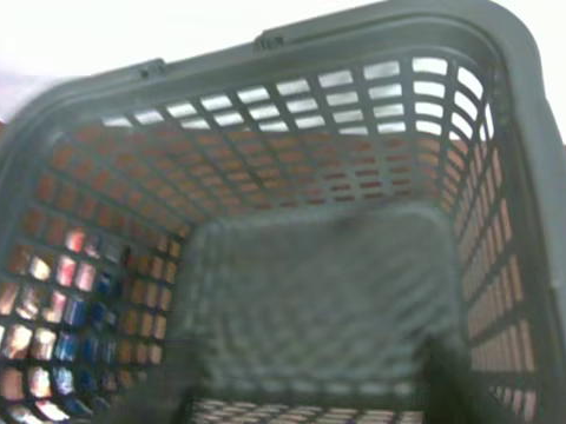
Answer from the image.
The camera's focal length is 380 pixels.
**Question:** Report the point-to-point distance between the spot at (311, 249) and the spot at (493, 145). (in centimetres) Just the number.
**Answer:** 27.9

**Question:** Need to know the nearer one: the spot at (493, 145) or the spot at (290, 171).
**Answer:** spot at (493, 145)

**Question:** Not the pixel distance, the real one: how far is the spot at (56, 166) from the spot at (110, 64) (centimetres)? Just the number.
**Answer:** 27.5

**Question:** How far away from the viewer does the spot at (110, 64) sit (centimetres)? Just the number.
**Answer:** 58.3

